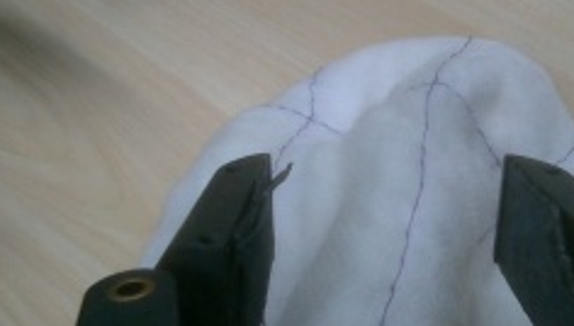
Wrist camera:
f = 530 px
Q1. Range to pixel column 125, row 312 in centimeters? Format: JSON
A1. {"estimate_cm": 6.3}

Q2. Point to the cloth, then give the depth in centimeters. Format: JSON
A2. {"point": [395, 195], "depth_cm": 9.1}

